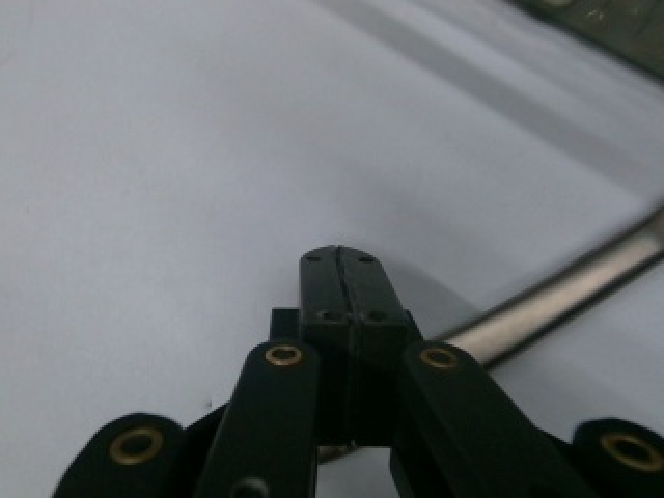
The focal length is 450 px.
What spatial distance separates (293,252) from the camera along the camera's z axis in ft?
0.399

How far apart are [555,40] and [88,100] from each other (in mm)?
138

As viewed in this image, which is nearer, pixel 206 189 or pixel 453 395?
pixel 453 395

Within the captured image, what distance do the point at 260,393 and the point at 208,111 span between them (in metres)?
0.095

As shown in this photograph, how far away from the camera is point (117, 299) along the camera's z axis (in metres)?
0.119

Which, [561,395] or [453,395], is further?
[561,395]

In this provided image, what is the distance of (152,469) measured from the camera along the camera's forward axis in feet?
0.165

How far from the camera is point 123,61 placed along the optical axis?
5.27 inches

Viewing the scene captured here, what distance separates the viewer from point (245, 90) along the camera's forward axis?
0.430ft

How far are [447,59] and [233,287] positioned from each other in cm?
8.8

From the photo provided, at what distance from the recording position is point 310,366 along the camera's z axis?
0.069 m

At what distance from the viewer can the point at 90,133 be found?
0.424 ft

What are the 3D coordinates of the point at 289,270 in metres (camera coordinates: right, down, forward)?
(-0.012, 0.006, 0.121)

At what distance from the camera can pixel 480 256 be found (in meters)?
0.121

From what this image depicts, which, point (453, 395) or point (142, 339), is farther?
point (142, 339)

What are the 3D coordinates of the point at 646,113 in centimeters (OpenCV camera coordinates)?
(8.3, -3.6, 12.8)

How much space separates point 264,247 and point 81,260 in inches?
2.08
